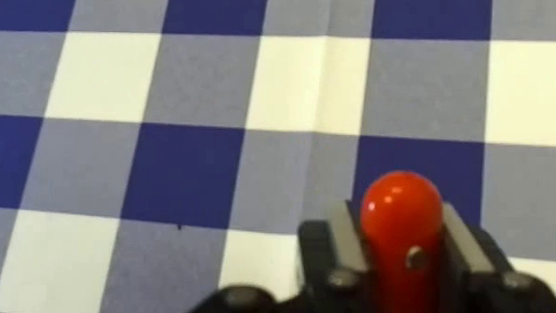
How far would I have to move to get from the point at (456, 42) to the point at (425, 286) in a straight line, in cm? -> ~13.2 cm
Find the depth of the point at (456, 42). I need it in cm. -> ~26.0 cm
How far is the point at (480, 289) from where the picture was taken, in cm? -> ~13.3 cm
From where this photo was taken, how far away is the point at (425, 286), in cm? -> ~15.5 cm
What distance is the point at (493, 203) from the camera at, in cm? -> ~23.8 cm
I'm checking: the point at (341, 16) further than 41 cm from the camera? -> No
